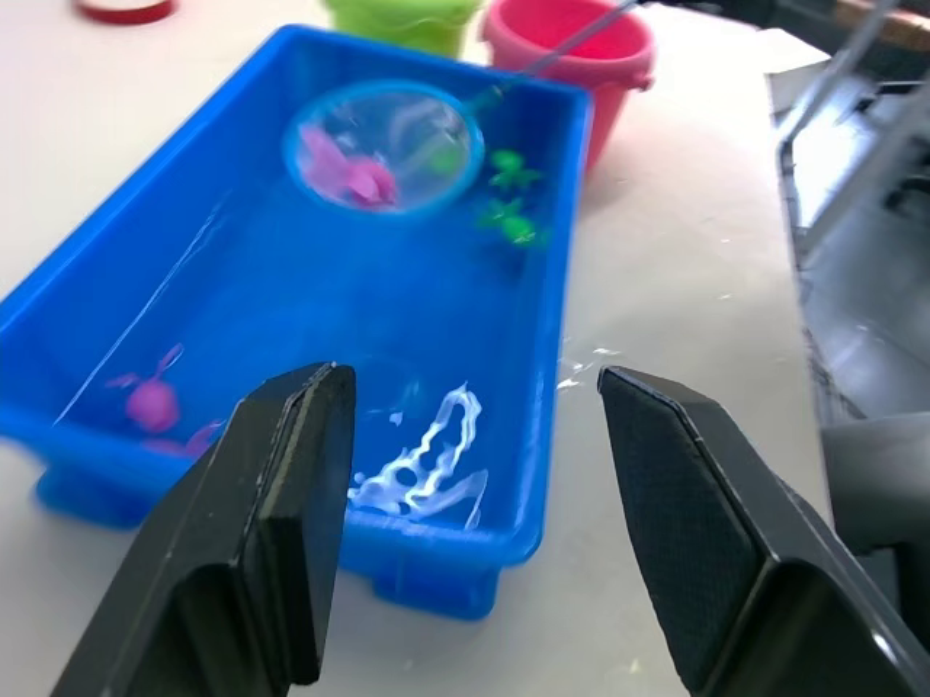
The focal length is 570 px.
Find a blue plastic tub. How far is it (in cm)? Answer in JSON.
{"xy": [561, 219], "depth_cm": 25.3}
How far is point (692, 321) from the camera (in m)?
0.34
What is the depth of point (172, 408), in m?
0.23
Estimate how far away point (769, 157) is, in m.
0.49
